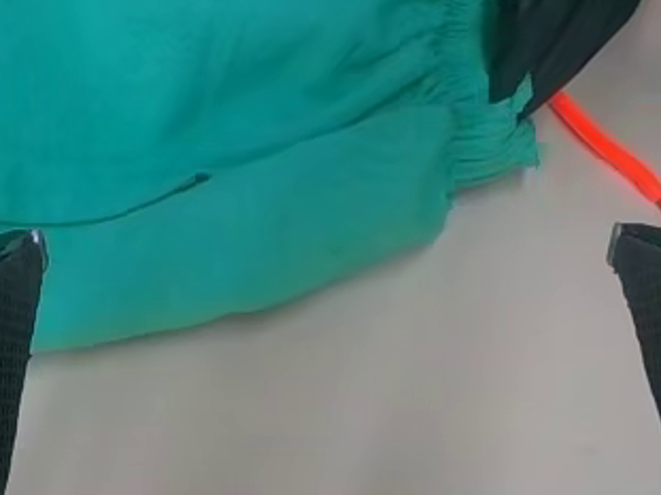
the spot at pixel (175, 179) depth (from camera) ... 21.3 centimeters
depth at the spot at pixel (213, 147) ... 21.7 centimeters
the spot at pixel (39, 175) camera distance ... 20.5 centimeters
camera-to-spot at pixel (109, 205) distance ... 20.8 centimeters
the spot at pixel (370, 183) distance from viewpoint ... 21.4 centimeters
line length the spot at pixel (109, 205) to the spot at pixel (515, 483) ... 11.6 centimeters
